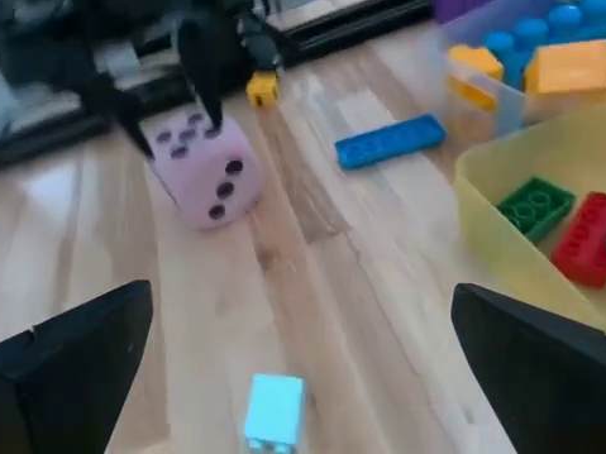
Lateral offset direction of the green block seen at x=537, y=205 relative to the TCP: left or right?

Right.

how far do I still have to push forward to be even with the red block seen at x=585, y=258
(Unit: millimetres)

139 millimetres.

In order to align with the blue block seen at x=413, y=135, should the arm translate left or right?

Right.

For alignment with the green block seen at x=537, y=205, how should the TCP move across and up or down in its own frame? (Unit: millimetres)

Right 179 millimetres and down 30 millimetres.

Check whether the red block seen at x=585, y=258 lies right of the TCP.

Yes.

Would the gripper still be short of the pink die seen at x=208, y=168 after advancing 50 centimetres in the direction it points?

No.

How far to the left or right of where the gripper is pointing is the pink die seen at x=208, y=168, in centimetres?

Left 6.0 centimetres.

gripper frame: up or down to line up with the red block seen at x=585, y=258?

Down.

